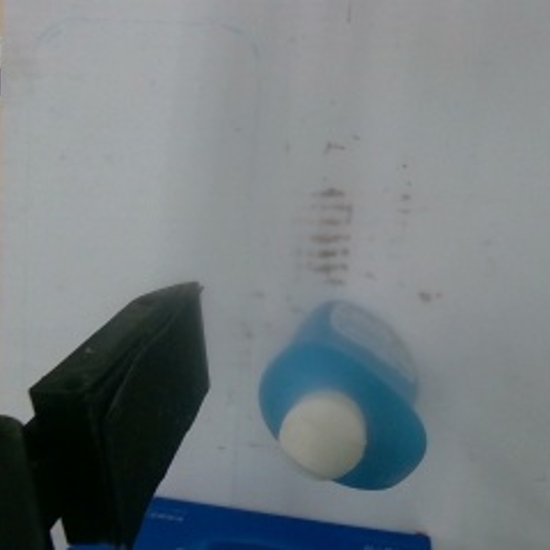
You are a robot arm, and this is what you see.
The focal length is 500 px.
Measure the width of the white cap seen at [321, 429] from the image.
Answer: That'd be about 3.3 cm.
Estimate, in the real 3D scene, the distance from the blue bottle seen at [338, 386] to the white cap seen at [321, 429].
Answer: Straight line: 2.2 cm.
